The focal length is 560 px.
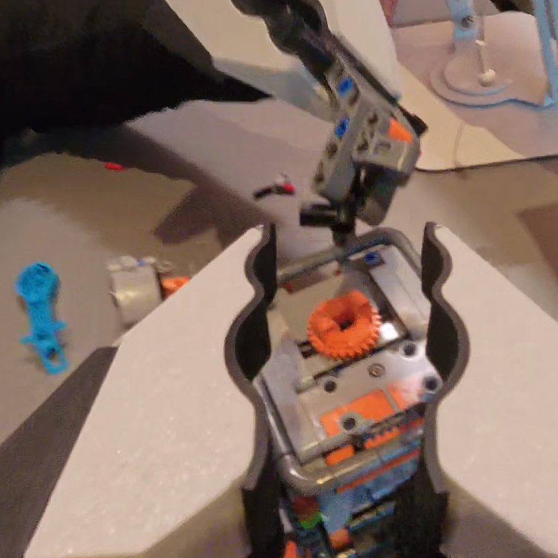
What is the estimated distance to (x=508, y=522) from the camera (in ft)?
0.205

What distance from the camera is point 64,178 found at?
510 millimetres

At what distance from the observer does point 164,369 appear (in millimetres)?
90

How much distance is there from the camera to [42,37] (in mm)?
467

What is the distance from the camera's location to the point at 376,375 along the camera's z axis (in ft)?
0.651

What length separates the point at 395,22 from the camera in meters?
0.585

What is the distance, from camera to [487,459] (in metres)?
0.070
